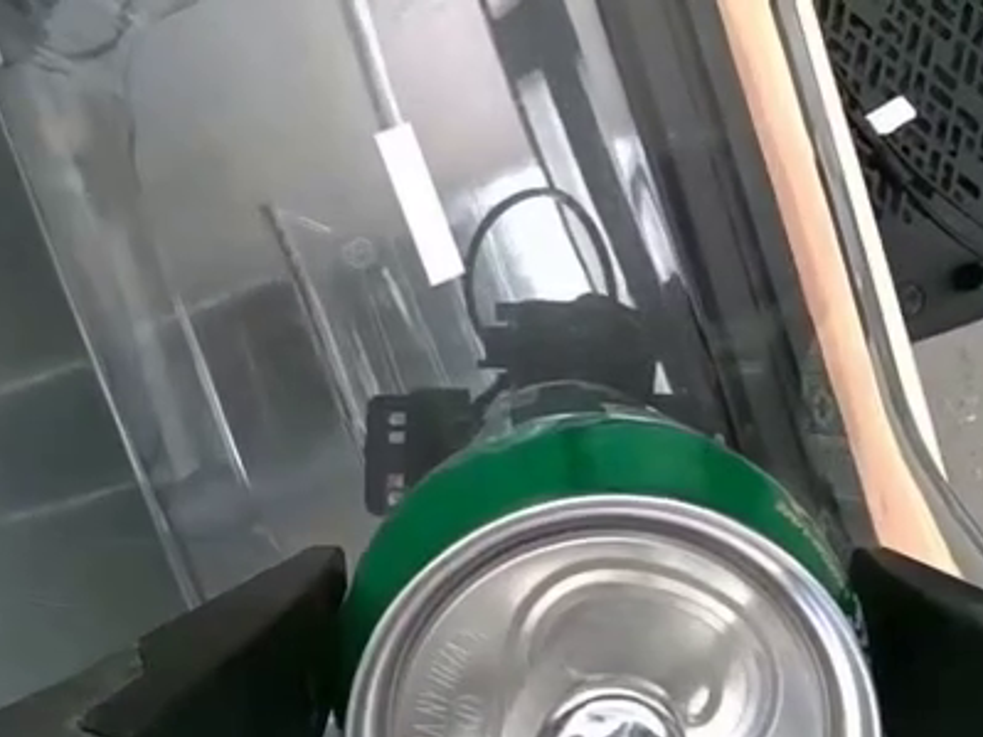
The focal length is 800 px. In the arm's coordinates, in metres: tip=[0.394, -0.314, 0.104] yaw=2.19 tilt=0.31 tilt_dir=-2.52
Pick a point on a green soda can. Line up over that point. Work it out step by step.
Green soda can: pixel (609, 666)
Going straight down, the gripper lands at: (594, 583)
Gap right in the image ≈ -0.001 m
Gap up in the image ≈ -0.003 m
Image right, in the arm's axes = (cos(yaw), sin(yaw)) = (cos(2.19), sin(2.19)) = (-0.580, 0.814)
Image up, in the arm's axes = (-sin(yaw), cos(yaw)) = (-0.814, -0.580)
Move = gap right · image right + gap up · image up = -0.001 · (-0.580, 0.814) + (-0.003) · (-0.814, -0.580) = (0.003, 0.001) m
Goal = tip + move = (0.394, -0.314) + (0.003, 0.001) = (0.397, -0.313) m
Distance to move = √(0.003² + 0.001²) = 0.003 m
Lined up already (within 0.02 m)? 0.003 < 0.02, so yes
